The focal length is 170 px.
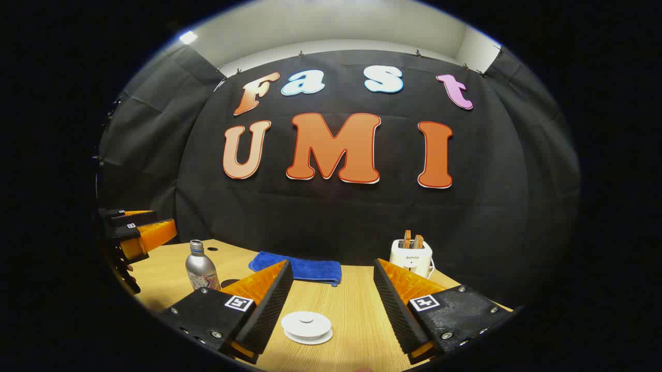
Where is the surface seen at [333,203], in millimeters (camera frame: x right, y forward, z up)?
(3, 609, -55)

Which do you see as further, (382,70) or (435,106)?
(382,70)

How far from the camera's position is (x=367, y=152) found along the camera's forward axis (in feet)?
1.92

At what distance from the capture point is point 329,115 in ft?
2.03

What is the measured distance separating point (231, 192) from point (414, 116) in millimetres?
898

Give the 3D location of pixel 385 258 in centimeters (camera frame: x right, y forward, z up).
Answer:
(20.8, 57.9, -30.2)

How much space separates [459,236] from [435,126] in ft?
1.69

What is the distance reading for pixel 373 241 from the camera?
58.5 centimetres

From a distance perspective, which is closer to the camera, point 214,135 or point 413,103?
point 413,103

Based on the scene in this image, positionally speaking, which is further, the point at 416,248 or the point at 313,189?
the point at 313,189

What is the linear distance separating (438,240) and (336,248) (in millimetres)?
415

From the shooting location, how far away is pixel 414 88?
1.791 ft

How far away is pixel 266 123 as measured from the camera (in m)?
0.66

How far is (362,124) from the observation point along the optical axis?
0.59 metres

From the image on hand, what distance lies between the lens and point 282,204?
641 mm

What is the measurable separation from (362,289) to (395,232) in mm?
269

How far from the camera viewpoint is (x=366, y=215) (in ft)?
1.93

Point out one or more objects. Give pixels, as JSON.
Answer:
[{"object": "white teacup lid", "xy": [307, 324]}]
